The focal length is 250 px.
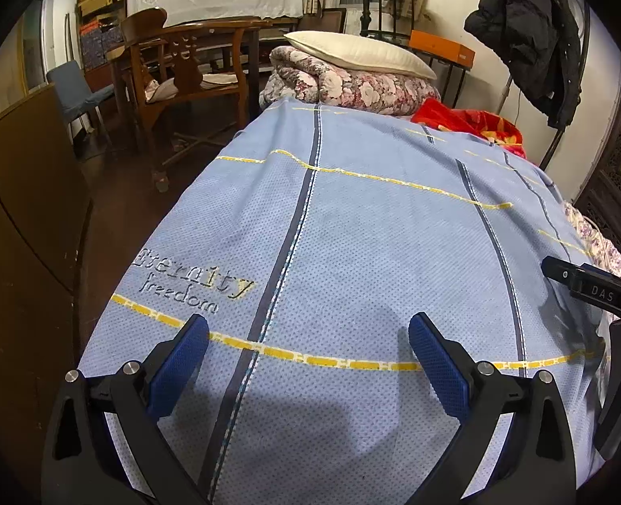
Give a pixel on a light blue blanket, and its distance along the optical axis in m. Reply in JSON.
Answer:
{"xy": [369, 239], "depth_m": 0.158}

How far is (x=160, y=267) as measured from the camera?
0.133m

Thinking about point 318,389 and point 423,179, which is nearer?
point 318,389

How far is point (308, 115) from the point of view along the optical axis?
288 mm

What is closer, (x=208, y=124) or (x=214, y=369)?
(x=214, y=369)

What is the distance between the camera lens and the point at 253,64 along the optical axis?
1149 millimetres

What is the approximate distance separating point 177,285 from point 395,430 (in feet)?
0.448

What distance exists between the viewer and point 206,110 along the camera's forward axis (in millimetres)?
1559

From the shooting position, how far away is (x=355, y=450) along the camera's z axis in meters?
0.081

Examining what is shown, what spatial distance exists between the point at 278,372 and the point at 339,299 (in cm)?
5.1

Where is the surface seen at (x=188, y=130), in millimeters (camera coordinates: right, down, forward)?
(-791, -785, 1316)

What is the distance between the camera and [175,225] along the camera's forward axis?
15.5 cm

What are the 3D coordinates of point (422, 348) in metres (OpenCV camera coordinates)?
(0.049, 0.043, 0.095)

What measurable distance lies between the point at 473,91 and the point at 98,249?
6.848 ft

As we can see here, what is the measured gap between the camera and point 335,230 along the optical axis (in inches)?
6.35

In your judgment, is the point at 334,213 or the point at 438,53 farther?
the point at 438,53

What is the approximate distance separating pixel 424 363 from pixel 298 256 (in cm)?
9.2

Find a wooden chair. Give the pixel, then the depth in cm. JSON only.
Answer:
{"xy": [181, 83], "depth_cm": 62.0}

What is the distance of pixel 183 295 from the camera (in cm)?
12.3

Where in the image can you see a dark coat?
(529,43)
